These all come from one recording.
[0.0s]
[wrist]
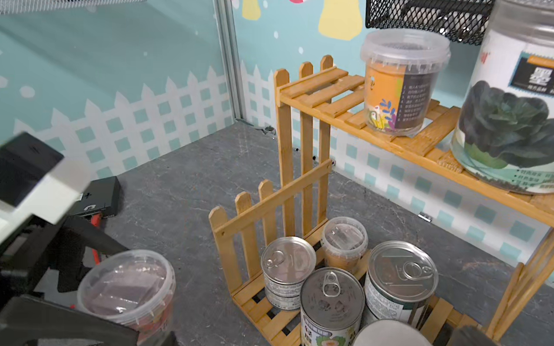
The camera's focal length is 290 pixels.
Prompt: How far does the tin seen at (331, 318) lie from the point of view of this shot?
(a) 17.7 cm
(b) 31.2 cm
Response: (b)

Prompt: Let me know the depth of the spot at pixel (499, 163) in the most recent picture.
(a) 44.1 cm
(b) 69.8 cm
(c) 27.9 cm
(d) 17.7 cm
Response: (d)

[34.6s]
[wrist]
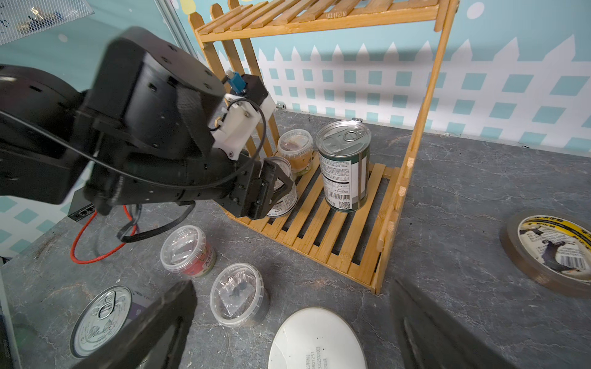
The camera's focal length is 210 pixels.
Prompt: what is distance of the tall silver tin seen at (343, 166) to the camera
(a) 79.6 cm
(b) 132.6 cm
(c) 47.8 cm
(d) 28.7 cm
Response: (d)

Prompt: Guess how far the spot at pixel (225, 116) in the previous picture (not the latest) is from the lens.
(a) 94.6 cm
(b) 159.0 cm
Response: (a)

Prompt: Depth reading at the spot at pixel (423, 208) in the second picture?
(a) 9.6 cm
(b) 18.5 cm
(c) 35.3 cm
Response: (c)

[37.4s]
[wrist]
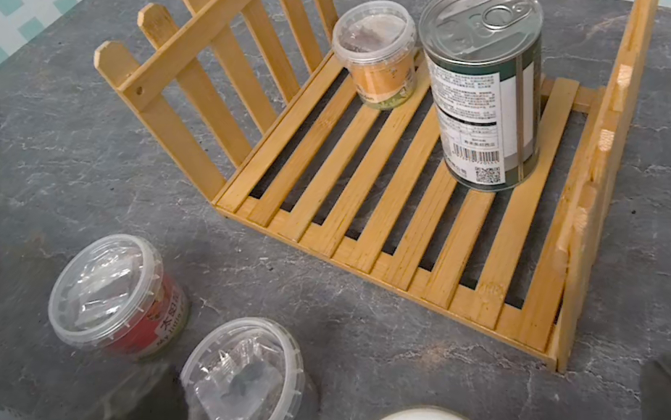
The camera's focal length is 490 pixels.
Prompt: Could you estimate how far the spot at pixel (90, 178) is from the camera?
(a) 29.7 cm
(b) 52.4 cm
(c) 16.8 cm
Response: (b)

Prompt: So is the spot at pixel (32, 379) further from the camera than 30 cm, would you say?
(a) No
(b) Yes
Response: (b)

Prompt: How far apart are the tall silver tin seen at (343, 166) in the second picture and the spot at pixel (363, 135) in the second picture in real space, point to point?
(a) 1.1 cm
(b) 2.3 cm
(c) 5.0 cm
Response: (c)

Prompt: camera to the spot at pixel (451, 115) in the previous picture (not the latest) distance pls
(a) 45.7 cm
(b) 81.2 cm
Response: (a)

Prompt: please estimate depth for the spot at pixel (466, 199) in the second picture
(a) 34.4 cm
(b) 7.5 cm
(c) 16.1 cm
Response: (a)

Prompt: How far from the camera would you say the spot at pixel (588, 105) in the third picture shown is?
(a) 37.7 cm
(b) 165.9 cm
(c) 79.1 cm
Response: (a)

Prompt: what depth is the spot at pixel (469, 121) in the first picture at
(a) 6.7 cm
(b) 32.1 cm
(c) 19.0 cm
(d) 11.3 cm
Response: (c)

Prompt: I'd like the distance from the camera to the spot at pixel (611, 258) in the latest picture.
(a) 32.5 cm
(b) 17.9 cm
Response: (a)

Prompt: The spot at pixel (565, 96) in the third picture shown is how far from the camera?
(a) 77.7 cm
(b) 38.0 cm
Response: (b)

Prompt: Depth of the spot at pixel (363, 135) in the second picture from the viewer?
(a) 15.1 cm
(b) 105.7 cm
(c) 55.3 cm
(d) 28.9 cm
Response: (d)

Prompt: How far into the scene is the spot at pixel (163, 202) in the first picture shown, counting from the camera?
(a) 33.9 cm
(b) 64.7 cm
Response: (b)

